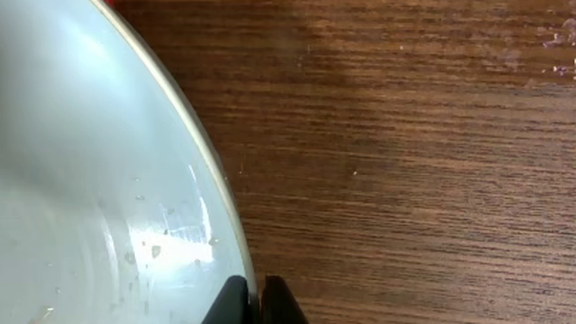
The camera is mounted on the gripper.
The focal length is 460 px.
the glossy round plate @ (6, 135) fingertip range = 7.2 cm.
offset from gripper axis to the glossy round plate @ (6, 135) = Left by 6.2 cm; up by 2.2 cm.
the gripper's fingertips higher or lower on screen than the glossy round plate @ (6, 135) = Lower.
